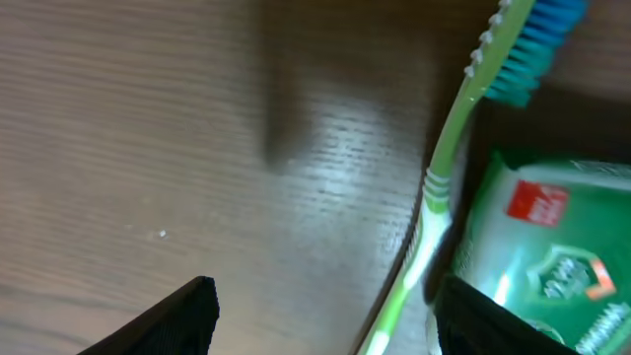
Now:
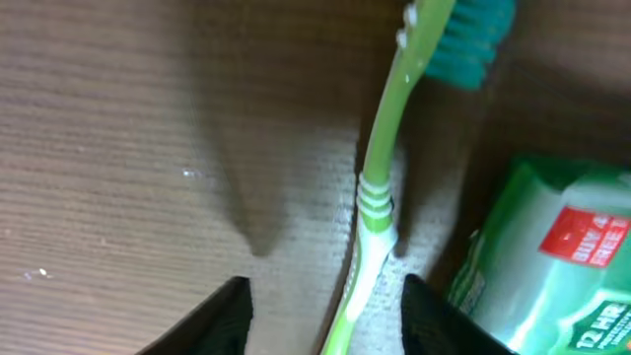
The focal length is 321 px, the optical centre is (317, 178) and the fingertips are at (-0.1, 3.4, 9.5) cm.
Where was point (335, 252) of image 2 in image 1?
[398, 232]
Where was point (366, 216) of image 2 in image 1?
[429, 200]
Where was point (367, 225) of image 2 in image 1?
[429, 207]
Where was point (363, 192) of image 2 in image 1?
[429, 181]
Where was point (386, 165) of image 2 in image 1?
[449, 162]
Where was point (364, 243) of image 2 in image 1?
[425, 222]
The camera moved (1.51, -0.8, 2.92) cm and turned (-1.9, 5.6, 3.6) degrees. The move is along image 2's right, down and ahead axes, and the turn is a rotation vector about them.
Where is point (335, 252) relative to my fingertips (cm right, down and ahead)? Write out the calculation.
Same point in image 1: (398, 232)
Lens distortion: small
With the camera's turn undone = (398, 232) rotated by (1.9, -5.6, -3.6) degrees = (368, 216)
Shift in y = 216 − 252 = -36 px
Pixels from centre = 216 − 178 = 38 px
Depth = (focal length × move down − pixels from centre × move ahead) ÷ shift = (321 × (-0.8) − 38 × 2.92) ÷ (-36) = (-256.8 − 110.96) ÷ (-36) = -367.76 ÷ (-36) = 10.2 cm
Right of the camera = (x − centre x) × depth ÷ focal length = (335 − 317) × 10.2 ÷ 321 = 0.6 cm
Down from the camera = (y − centre y) × depth ÷ focal length = (252 − 178) × 10.2 ÷ 321 = 2.4 cm
Offset = (right, down, depth) − fingertips = (0.6, 2.4, 10.2) − (-0.1, 3.4, 9.5) = (0.7, -1.0, 0.7) cm
If I closed now, would that point be between the fingertips? maybe
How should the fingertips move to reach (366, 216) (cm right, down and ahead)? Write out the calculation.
Same point in image 1: (429, 200)
Lens distortion: small
With the camera's turn undone = (429, 200) rotated by (1.9, -5.6, -3.6) degrees = (396, 183)
Shift in y = 183 − 216 = -33 px
Pixels from centre = 183 − 178 = 5 px
Depth = (focal length × move down − pixels from centre × move ahead) ÷ shift = (321 × (-0.8) − 5 × 2.92) ÷ (-33) = (-256.8 − 14.6) ÷ (-33) = -271.4 ÷ (-33) = 8.2 cm
Right of the camera = (x − centre x) × depth ÷ focal length = (366 − 317) × 8.2 ÷ 321 = 1.3 cm
Down from the camera = (y − centre y) × depth ÷ focal length = (216 − 178) × 8.2 ÷ 321 = 1.0 cm
Offset = (right, down, depth) − fingertips = (1.3, 1.0, 8.2) − (-0.1, 3.4, 9.5) = (1.4, -2.4, -1.3) cm
If I closed now, would that point be between the fingertips? no
